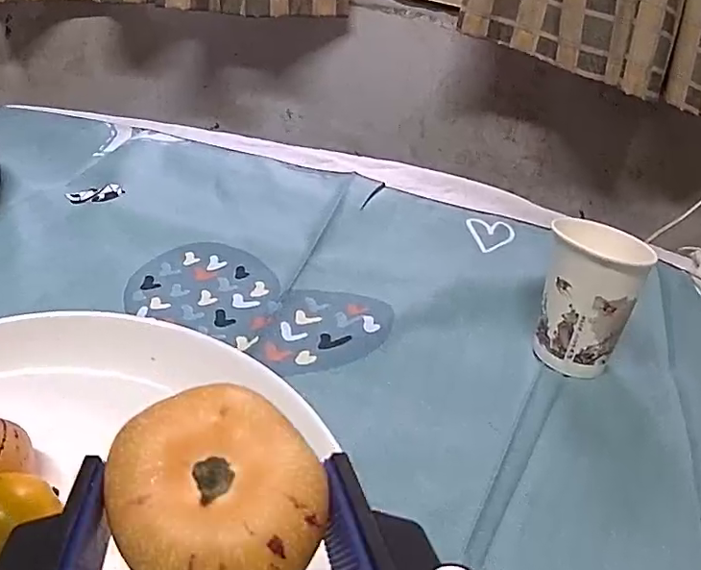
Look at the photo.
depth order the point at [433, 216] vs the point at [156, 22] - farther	The point at [156, 22].
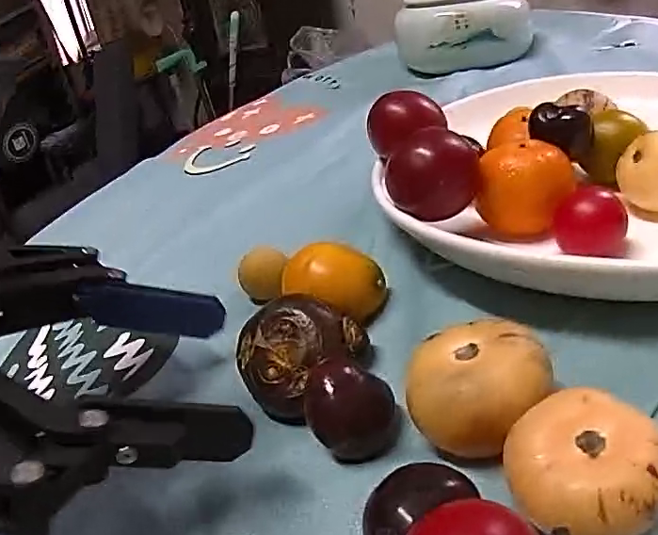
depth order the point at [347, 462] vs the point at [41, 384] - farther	The point at [41, 384].
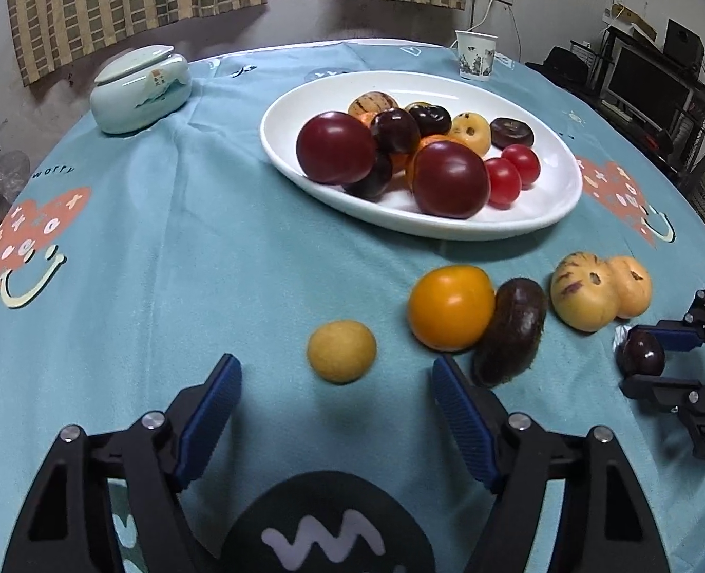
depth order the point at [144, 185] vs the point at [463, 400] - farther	The point at [144, 185].
